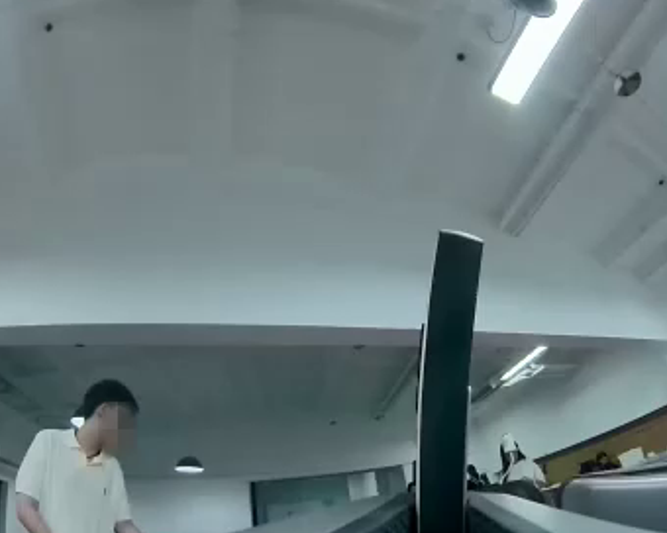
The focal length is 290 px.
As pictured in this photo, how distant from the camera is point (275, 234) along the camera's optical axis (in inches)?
96.62

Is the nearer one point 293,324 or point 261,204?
point 293,324

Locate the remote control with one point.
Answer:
(448,420)

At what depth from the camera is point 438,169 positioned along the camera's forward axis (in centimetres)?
304.4

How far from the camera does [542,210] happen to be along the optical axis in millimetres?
3111

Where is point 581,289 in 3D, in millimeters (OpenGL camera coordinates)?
(2898, -102, -2744)

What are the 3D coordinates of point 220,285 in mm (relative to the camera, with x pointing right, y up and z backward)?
(-736, -100, -2032)

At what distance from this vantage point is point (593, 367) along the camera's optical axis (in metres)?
4.05

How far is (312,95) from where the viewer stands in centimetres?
262.8

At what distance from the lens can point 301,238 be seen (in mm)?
2470

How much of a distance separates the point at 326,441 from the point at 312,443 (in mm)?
313

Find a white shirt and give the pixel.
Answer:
[77,510]

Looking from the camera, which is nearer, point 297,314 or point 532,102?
point 297,314

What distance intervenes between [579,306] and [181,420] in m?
7.42

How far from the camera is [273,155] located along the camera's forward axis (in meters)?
3.00

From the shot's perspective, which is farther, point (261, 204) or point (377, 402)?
point (377, 402)

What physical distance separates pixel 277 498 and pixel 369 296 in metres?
6.06

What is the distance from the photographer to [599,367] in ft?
12.86

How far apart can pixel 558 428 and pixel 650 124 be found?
19.214 ft
